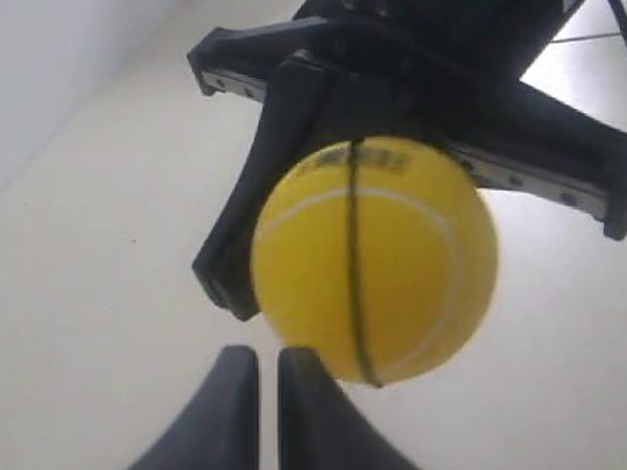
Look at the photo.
1. Estimate depth: pixel [290, 88].
Roughly 20.2 cm
2. what depth is pixel [498, 26] at
Roughly 20.6 cm
3. distance from pixel [478, 37] to pixel [290, 88]?
Roughly 5.4 cm
4. depth from camera for pixel [438, 122]
Roughly 19.7 cm
5. Give me the depth of pixel [498, 417].
Roughly 34.5 cm
6. Pixel [233, 154] to pixel [498, 26], how far?
Roughly 43.2 cm
7. Which one is deeper in the image, pixel [233, 154] or pixel [478, 37]?
Pixel [233, 154]
